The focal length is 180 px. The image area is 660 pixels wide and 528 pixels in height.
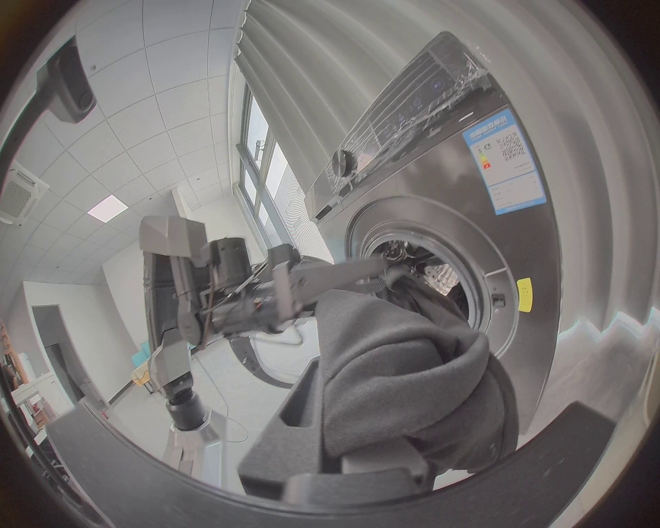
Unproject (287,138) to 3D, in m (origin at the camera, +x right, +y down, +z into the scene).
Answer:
(-0.309, -0.898, 1.100)

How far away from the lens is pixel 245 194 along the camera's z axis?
141.02 inches

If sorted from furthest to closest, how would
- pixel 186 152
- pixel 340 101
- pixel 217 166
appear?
pixel 217 166 → pixel 186 152 → pixel 340 101

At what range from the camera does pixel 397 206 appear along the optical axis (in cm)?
30.7

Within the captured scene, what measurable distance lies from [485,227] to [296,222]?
2.491 m

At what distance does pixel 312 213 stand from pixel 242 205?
3733 millimetres

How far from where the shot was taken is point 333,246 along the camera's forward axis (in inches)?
22.90

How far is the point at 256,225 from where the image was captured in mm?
3698

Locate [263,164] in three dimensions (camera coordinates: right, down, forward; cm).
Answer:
(-94.3, -139.9, 223.3)

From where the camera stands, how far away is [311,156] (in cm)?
101.9

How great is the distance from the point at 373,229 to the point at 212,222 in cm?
414.6

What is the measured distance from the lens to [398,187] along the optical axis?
27.6 cm

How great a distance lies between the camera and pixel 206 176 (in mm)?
2734

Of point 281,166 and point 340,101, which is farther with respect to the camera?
point 281,166

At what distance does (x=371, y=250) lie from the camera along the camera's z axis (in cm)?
42.9

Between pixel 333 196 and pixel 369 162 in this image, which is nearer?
pixel 369 162

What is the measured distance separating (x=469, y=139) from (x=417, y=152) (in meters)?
0.077

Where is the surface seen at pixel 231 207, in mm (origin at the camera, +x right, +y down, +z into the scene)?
(-2239, -1281, 3631)

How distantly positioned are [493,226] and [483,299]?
0.427 ft

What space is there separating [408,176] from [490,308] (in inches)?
10.17

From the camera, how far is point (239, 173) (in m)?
3.230

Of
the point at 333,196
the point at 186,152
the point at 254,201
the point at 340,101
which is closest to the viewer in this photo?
the point at 333,196

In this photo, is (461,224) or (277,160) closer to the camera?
(461,224)
